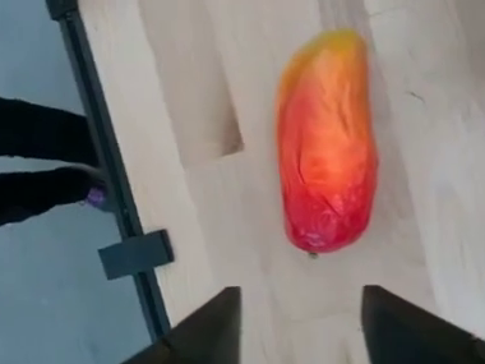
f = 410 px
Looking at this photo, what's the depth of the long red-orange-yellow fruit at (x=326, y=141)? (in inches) 8.2 inches
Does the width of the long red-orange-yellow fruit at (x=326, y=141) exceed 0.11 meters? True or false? false
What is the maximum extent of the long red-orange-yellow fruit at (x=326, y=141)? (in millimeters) 112 millimeters
